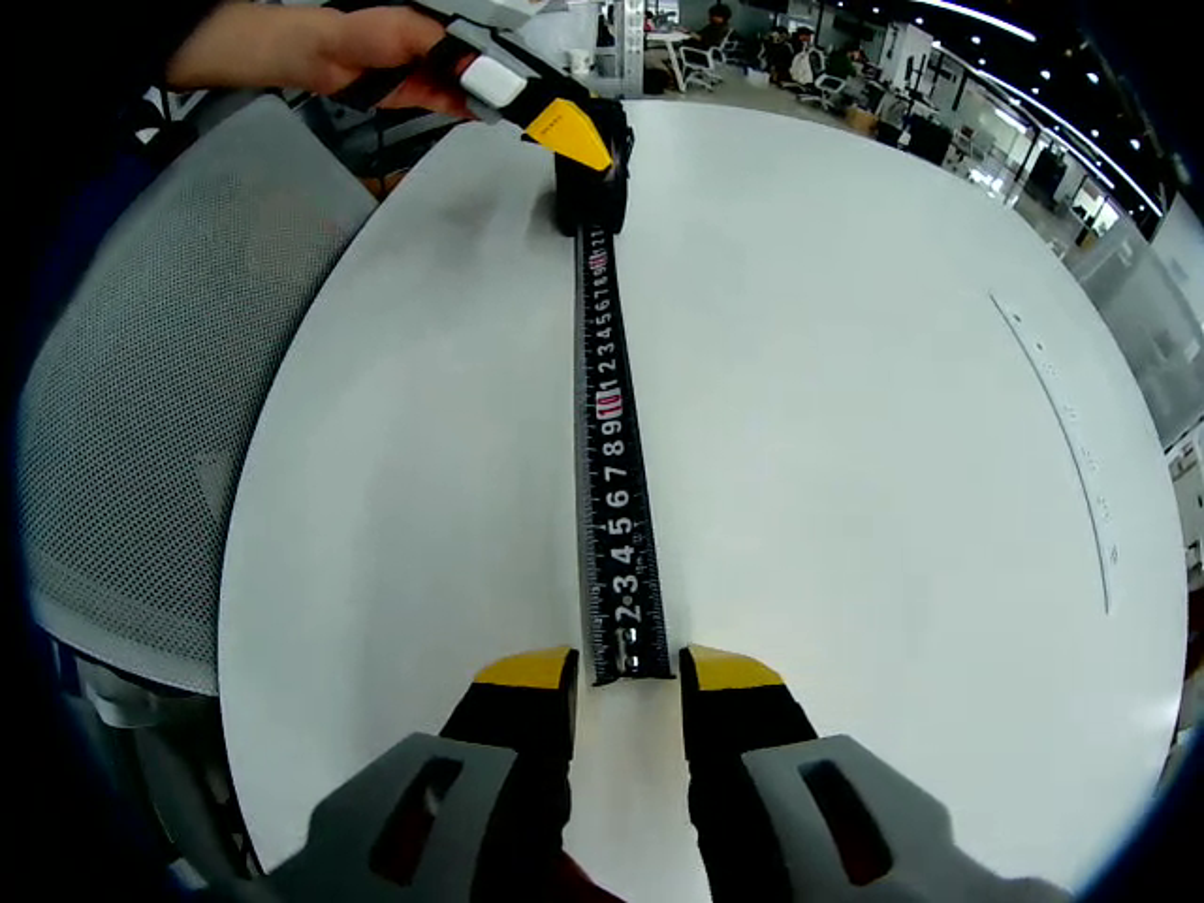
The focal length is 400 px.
the tape measure width: 2.3cm
estimated depth of the tape measure: 11.9cm
